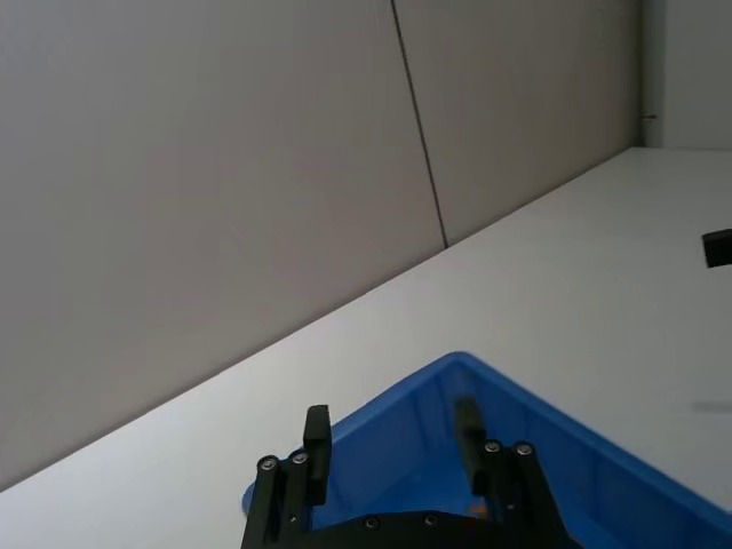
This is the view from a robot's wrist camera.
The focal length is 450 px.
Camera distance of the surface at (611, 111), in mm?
733 mm.
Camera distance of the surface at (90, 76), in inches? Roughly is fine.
15 in.
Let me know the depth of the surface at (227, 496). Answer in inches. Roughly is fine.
14 in.
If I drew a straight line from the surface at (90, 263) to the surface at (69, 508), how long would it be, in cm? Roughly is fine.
21 cm.
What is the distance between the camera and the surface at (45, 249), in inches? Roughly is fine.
15 in.
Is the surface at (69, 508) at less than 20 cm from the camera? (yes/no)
No.
